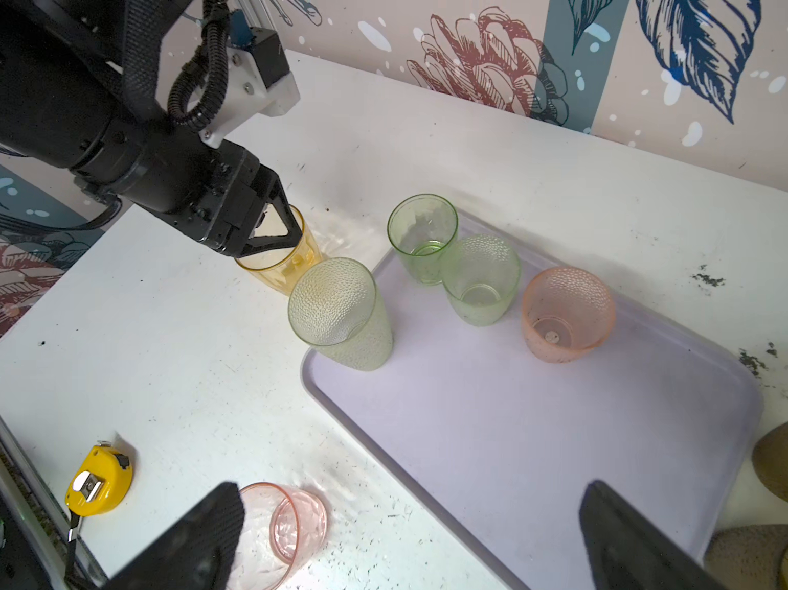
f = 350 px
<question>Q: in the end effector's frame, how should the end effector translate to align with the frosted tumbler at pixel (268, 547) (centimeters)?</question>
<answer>left 13.6 / down 26.0</answer>
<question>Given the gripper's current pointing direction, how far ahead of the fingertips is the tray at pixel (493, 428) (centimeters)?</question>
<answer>18.6</answer>
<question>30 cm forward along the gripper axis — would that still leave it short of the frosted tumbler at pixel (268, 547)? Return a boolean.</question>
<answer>False</answer>
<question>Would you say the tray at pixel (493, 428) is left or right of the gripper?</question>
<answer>right</answer>
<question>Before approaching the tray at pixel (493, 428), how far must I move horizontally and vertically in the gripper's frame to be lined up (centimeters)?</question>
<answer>right 8.2 / down 16.9</answer>
